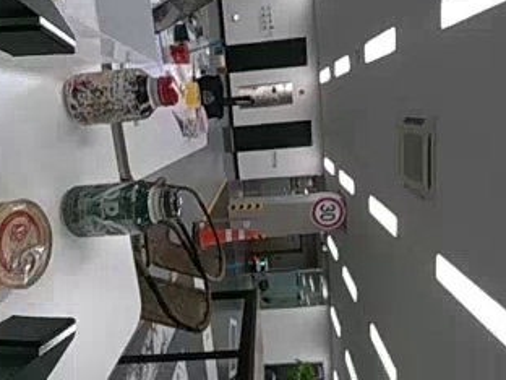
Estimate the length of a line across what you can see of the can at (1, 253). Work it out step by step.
True size ≈ 6.8 cm
Endpoints: (1, 202), (1, 288)
Size in the image = 288 - 202 = 86 px
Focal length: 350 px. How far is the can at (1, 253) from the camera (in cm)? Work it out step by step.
Depth = focal length * true size / size in the image = 350 * 6.8 / 86 = 27.7 cm
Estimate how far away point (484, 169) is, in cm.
262.6
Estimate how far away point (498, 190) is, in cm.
247.9
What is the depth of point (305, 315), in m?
7.898
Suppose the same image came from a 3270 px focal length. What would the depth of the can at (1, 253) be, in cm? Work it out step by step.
Depth = focal length * true size / size in the image = 3270 * 6.8 / 86 = 258.6 cm
